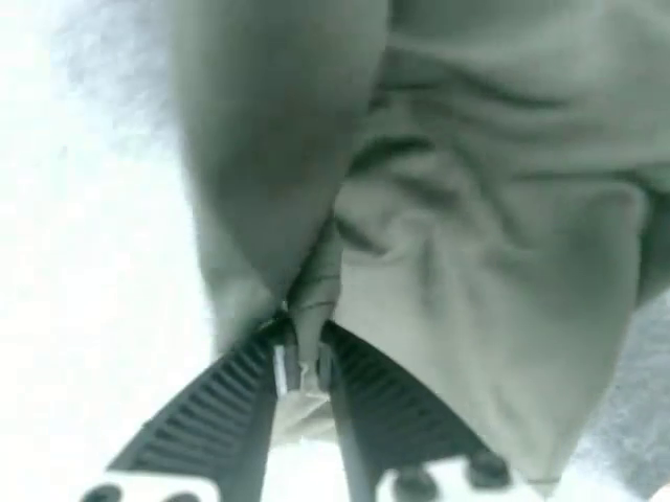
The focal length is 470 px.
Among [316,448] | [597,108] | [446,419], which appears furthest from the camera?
[316,448]

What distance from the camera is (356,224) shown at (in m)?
0.16

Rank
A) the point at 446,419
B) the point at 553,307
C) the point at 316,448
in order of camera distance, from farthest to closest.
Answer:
the point at 316,448
the point at 553,307
the point at 446,419

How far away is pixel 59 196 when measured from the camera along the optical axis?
17.7cm

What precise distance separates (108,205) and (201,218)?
0.131 ft

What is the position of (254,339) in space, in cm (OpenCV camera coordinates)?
(-2.0, 2.2, 12.1)

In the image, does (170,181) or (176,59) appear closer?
(176,59)

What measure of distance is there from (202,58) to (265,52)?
0.02m

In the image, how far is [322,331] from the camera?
0.424ft

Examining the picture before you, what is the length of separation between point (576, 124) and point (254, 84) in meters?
0.10

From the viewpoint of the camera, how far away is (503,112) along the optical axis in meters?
0.14

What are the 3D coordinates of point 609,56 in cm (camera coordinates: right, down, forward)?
(8.0, -5.6, 13.7)

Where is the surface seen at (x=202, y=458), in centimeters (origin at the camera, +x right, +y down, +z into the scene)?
(-2.3, 3.6, 8.2)

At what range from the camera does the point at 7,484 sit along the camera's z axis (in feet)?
0.77

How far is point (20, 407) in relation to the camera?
0.21 m

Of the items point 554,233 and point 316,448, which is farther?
point 316,448

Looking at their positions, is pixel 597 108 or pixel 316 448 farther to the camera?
pixel 316 448

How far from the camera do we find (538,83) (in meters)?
0.14

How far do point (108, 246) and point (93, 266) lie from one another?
11 mm

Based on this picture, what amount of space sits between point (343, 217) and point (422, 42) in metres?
0.06

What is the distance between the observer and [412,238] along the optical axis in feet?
0.53

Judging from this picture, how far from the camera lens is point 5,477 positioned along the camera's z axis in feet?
0.76

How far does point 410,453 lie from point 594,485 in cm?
17.7
